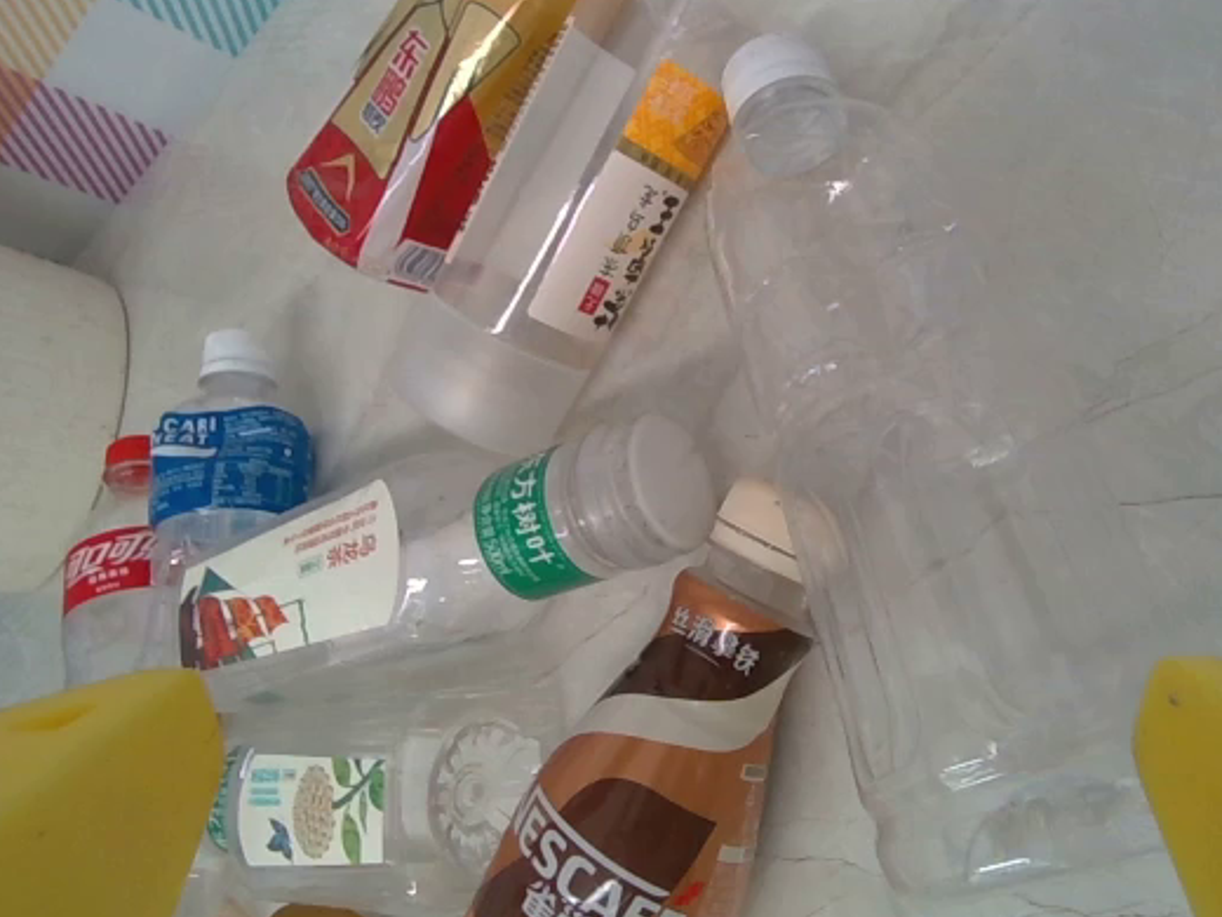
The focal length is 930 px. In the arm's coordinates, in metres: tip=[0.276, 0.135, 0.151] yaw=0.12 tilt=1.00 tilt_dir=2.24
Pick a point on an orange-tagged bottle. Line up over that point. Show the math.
Orange-tagged bottle: at (635, 828)
Where the gripper would land: (1089, 694)
Error right in the picture ≈ -0.087 m
Error up in the picture ≈ -0.028 m
Picture right, in the arm's axes = (cos(yaw), sin(yaw)) = (cos(0.12), sin(0.12)) = (0.993, 0.120)
Picture up, in the arm's axes = (-sin(yaw), cos(yaw)) = (-0.120, 0.993)
Move = error right · picture right + error up · picture up = -0.087 · (0.993, 0.120) + (-0.028) · (-0.120, 0.993) = (-0.083, -0.038) m
Goal = tip + move = (0.276, 0.135) + (-0.083, -0.038) = (0.193, 0.097) m
Distance to move = √((-0.083)² + (-0.038)²) = 0.091 m
Lined up before the move (within 0.02 m)? 0.091 ≥ 0.02, so no
